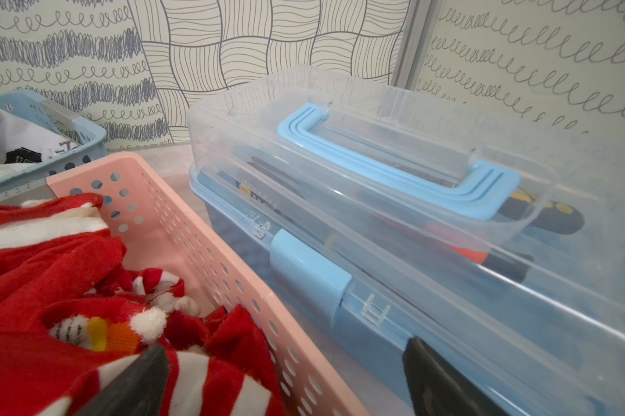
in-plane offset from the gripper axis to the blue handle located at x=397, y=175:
right by 2.2 inches and up by 2.0 inches
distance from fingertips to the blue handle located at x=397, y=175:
3.7 inches
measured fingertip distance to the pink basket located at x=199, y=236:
3.2 inches
